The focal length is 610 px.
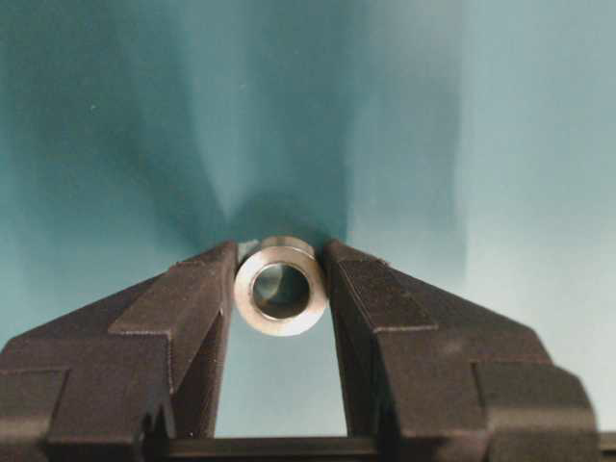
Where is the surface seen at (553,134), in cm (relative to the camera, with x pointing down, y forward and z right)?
(-2.6, 17.0, 7.2)

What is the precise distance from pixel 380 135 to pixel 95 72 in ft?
0.259

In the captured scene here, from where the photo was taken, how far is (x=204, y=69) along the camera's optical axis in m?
0.164

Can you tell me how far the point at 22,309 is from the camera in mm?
181

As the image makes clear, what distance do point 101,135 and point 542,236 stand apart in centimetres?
12.8

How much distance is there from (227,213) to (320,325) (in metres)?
0.044

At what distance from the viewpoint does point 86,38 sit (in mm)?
161

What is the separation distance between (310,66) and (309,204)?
38 millimetres

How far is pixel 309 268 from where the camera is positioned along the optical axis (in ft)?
0.556

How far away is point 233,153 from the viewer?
0.558ft

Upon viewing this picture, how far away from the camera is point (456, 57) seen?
164 millimetres

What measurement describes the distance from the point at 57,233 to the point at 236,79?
0.222 feet

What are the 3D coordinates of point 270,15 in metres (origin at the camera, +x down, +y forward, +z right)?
(-0.055, 0.160, -0.007)

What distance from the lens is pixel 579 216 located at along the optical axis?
0.176 m

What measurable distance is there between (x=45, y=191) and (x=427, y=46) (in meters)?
0.113

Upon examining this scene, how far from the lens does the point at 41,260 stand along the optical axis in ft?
0.581

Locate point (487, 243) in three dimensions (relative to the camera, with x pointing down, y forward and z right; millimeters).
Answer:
(5, 178, 55)

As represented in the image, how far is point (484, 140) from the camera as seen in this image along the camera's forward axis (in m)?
0.170
